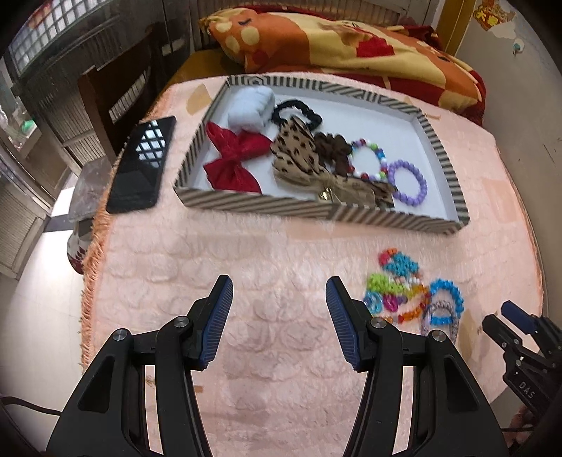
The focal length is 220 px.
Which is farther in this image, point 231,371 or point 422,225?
point 422,225

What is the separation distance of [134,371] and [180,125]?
0.307 meters

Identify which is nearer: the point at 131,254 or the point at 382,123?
the point at 131,254

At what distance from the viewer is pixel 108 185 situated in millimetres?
221

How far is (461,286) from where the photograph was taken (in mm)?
188

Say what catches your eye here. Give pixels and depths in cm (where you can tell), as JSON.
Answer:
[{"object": "black scrunchie", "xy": [299, 110], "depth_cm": 28.2}, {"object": "leopard bow", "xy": [299, 154], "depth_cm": 20.1}, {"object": "purple bead bracelet", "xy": [409, 183]}, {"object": "striped shallow box", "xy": [316, 208], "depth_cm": 19.0}, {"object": "black phone", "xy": [142, 165], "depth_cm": 22.5}, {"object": "multicolour bead bracelet", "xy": [369, 158]}]

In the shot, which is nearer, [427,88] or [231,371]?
[231,371]

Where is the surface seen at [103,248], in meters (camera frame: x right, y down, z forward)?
(-0.197, 0.020, 0.184)

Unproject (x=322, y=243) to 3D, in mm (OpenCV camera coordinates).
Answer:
(41, 12, 202)

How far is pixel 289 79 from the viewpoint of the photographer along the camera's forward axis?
27.2 centimetres

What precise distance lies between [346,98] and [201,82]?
0.241 metres

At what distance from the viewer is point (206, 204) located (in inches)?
7.88

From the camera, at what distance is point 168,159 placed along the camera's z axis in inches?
9.37

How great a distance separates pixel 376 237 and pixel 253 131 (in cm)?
18.2

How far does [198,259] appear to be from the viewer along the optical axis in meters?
0.191

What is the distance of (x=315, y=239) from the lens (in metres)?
0.204

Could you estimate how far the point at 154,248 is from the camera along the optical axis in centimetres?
19.0

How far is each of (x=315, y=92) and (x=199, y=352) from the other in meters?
0.352
